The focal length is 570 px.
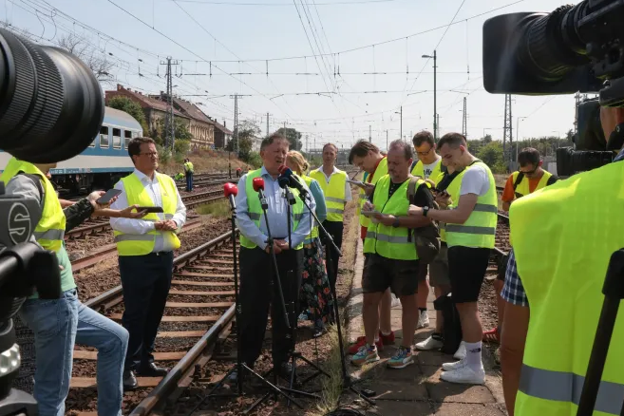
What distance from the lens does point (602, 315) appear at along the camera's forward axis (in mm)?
1105

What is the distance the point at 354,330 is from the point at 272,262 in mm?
1779

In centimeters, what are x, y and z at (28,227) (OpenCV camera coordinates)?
(-67, 5, 134)

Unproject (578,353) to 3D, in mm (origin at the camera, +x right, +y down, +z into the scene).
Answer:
(606, 331, 1307)

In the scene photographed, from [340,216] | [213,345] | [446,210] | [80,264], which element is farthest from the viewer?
[80,264]

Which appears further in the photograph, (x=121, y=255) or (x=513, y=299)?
(x=121, y=255)

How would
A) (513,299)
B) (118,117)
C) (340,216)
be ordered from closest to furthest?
(513,299) < (340,216) < (118,117)

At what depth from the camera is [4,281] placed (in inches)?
47.5

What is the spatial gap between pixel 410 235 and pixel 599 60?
11.9 feet

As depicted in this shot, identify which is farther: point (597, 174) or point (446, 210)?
point (446, 210)

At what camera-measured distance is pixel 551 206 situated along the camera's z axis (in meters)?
1.31

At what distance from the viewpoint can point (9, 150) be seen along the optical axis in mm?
1453

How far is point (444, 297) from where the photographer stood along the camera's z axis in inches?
206

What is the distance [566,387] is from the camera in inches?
52.3

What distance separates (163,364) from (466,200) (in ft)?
9.92

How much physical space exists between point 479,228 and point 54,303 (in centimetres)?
306

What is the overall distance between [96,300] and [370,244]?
3.29 meters

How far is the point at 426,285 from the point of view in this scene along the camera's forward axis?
5922mm

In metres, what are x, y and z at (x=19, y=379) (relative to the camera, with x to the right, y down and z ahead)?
(-1.55, 0.91, 3.03)

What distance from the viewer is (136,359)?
4819 mm

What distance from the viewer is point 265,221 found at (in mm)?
4607

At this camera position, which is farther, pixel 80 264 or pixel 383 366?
pixel 80 264

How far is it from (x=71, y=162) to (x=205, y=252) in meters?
13.9
